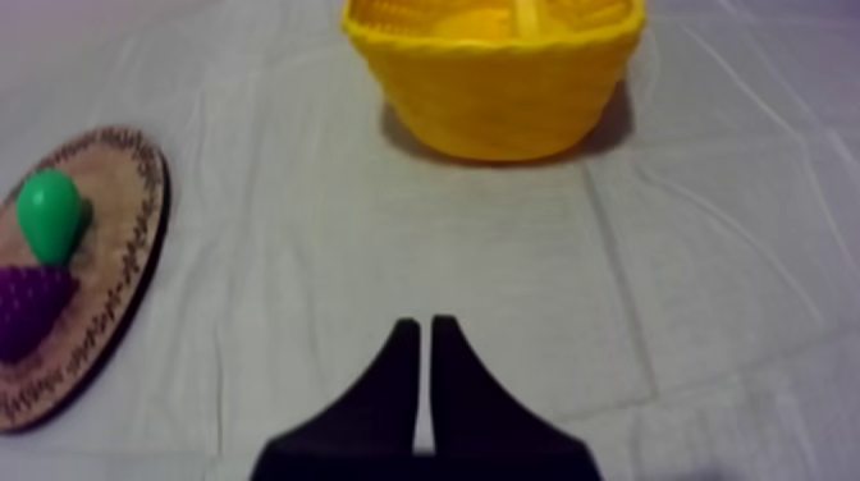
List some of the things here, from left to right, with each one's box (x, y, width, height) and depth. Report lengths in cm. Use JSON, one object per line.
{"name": "brown round board", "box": [0, 127, 170, 305], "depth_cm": 36.9}
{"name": "purple toy grapes", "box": [0, 266, 78, 97], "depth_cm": 28.0}
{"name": "green toy pear", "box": [17, 170, 67, 96], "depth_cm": 30.9}
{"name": "yellow woven basket", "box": [344, 0, 301, 161], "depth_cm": 25.3}

